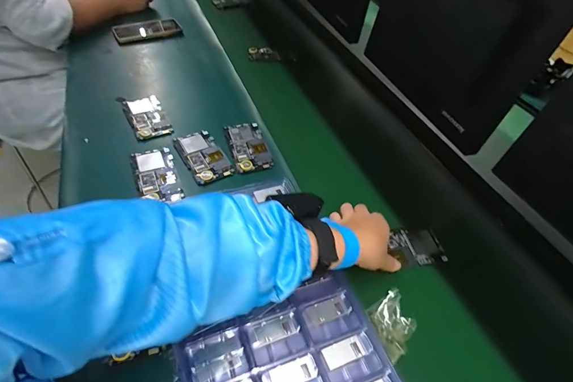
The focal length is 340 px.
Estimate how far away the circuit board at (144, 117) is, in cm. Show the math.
Edge pixels: (121, 102), (173, 131)
True size ~ 11.6 cm
Size in pixels = sqrt((173 - 121)**2 + (131 - 102)**2) = 60 px
Distance = focal length * true size / size in pixels = 340 * 11.6 / 60 = 65.7 cm
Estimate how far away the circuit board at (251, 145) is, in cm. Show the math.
Edge pixels: (241, 123), (257, 170)
True size ~ 8.9 cm
Size in pixels = sqrt((257 - 241)**2 + (170 - 123)**2) = 50 px
Distance = focal length * true size / size in pixels = 340 * 8.9 / 50 = 60.5 cm
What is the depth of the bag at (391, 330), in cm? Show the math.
Edge pixels: (377, 300), (405, 352)
True size ~ 6.9 cm
Size in pixels = sqrt((405 - 377)**2 + (352 - 300)**2) = 59 px
Distance = focal length * true size / size in pixels = 340 * 6.9 / 59 = 39.8 cm
